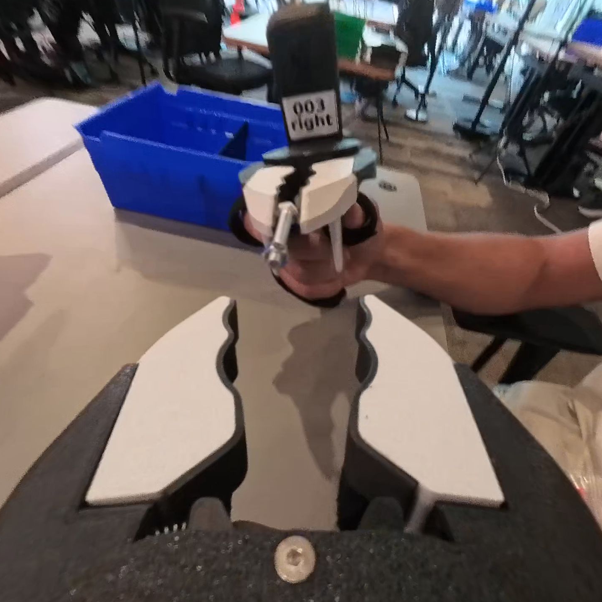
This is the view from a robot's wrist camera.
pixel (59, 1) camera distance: 2.86 metres.
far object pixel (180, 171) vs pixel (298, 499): Pixel (180, 171).
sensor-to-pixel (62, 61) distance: 2.89 metres.
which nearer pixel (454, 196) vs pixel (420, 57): Pixel (454, 196).
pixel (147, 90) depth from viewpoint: 0.51 metres.
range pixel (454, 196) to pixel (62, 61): 3.28 metres.
